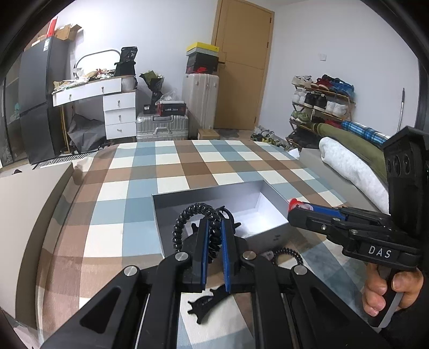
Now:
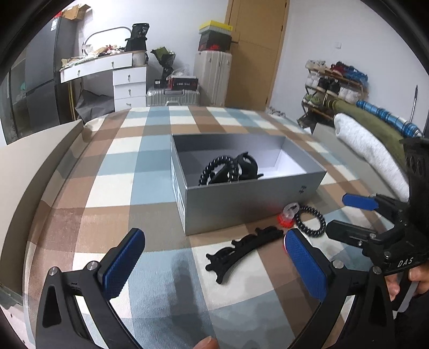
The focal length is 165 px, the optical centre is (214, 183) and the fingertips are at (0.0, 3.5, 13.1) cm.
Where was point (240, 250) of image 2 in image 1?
[217, 296]
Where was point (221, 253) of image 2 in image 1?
[200, 300]
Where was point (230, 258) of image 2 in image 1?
[208, 303]
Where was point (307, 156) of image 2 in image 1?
[284, 201]
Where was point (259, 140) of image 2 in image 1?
[237, 188]
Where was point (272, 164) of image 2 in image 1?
[253, 206]
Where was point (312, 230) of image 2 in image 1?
[288, 269]
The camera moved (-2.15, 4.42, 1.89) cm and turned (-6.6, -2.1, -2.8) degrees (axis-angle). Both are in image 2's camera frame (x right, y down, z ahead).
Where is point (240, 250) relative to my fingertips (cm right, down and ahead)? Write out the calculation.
In image 1: (217, 296)
Lens distortion: too large to triangulate
Depth ≈ 14.4 cm
Right of the camera ≈ 2.4 cm
Down from the camera ≈ 6.3 cm
Offset = (right, down, depth) - fingertips = (2.4, 6.3, 14.4) - (0.0, 3.5, 13.1) = (2.4, 2.8, 1.3) cm
Between the fingers? no
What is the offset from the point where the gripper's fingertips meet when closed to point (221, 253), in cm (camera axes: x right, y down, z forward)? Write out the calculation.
In image 1: (200, 300)
Lens distortion: too large to triangulate
Depth ≈ 13.8 cm
Right of the camera ≈ 0.6 cm
Down from the camera ≈ 6.2 cm
Offset = (right, down, depth) - fingertips = (0.6, 6.2, 13.8) - (0.0, 3.5, 13.1) = (0.6, 2.7, 0.7) cm
Between the fingers? no
